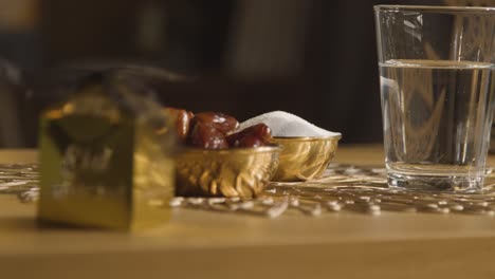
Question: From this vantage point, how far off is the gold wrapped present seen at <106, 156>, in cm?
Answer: Approx. 74.9 cm.

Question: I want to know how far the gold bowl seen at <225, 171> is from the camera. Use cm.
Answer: Approx. 84.4 cm.

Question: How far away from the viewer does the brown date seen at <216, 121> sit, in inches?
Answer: Approx. 34.7 in.

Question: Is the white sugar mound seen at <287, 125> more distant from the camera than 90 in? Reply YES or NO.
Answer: NO.

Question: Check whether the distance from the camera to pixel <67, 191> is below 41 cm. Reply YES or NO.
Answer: NO.

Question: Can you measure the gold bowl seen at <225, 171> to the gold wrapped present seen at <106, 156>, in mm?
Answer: Approx. 111 mm.

